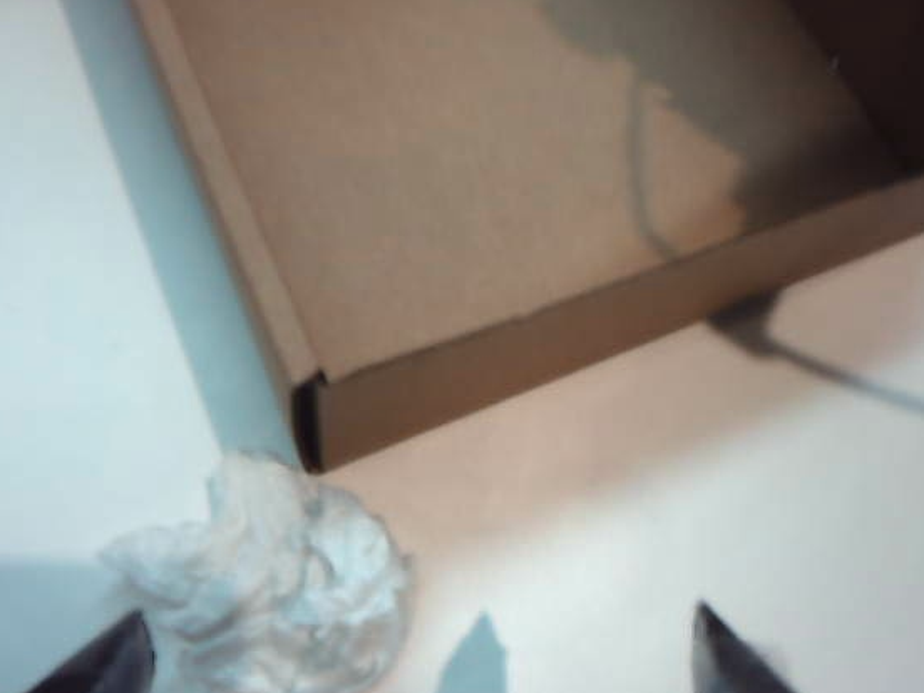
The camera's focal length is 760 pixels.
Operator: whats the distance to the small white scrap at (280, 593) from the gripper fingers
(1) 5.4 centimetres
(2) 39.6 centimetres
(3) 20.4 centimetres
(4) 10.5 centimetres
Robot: (1)
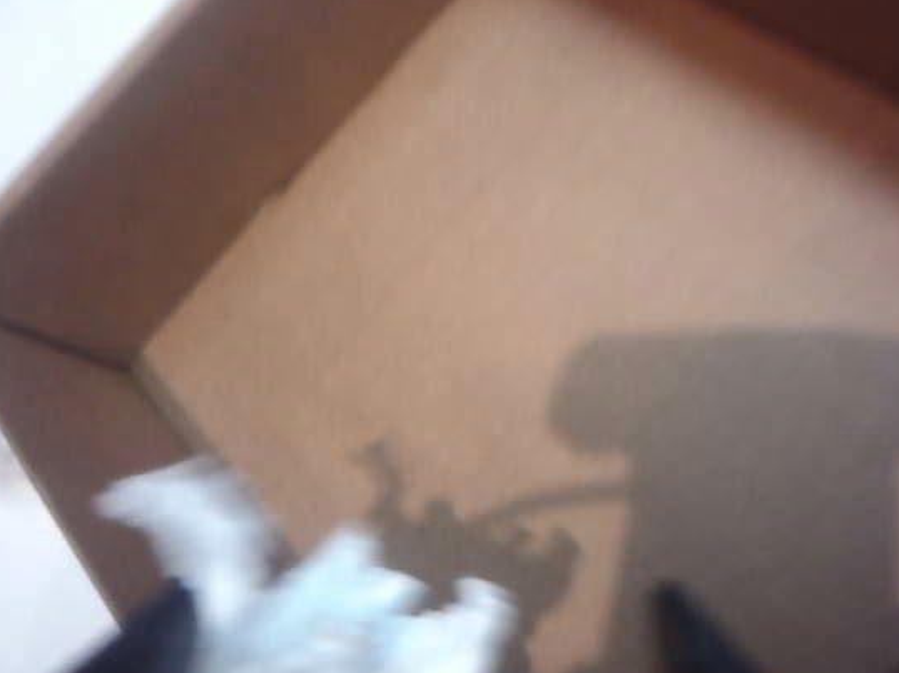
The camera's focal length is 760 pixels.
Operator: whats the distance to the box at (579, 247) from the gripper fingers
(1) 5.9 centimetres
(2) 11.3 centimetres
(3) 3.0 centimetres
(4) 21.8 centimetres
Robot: (2)
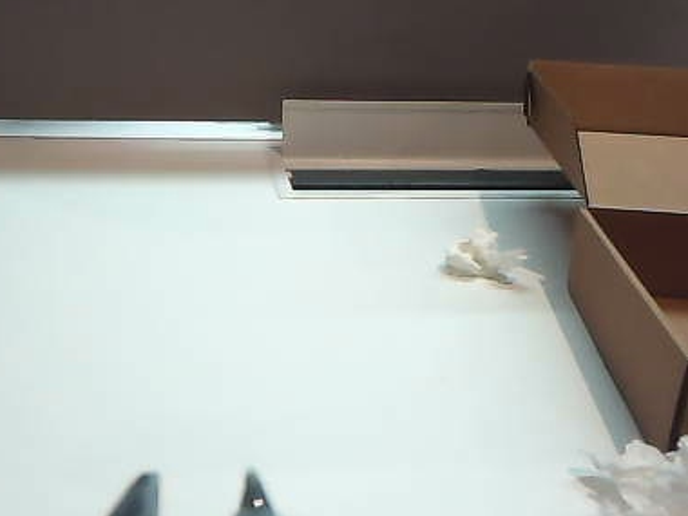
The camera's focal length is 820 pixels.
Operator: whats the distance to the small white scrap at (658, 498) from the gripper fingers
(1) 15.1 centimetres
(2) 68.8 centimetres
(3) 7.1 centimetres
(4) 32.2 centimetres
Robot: (4)
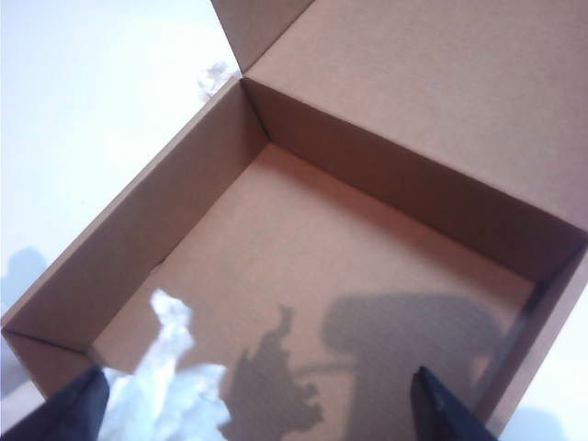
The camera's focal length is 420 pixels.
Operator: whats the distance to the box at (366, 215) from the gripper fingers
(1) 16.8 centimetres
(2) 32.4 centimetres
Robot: (1)
